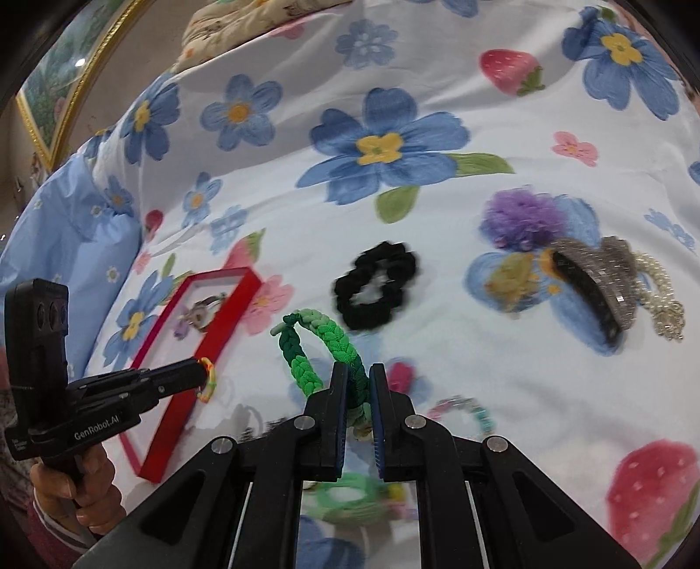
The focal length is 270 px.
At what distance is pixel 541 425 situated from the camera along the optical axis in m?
0.122

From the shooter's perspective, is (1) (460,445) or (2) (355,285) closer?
(1) (460,445)

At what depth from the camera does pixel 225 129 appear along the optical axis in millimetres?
422

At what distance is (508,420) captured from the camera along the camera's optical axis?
0.440ft

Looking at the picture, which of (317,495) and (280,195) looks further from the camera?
(280,195)

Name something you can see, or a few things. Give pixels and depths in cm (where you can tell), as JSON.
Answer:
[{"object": "tray", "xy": [218, 332], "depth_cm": 27.2}, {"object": "yellow clip", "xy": [512, 275], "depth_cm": 16.5}, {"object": "green braided band", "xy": [319, 342]}, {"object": "purple flower clip", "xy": [520, 215], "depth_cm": 19.6}, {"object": "light green band", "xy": [345, 494]}, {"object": "black scrunchie", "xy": [376, 285], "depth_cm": 22.6}]

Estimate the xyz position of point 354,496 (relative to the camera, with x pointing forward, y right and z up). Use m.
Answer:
(0.134, -0.001, -0.120)

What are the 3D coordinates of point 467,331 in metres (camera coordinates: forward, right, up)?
(0.181, 0.081, -0.023)

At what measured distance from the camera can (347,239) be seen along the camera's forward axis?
0.295 m

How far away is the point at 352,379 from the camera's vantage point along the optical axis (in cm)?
12.5

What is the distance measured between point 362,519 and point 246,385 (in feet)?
0.525

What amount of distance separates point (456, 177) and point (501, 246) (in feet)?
0.429

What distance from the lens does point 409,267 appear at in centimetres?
21.7

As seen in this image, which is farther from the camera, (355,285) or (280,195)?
(280,195)

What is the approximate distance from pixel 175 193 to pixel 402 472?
0.753m

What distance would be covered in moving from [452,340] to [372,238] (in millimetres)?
145

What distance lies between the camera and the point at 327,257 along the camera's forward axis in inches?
11.54

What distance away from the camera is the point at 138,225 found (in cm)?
62.6
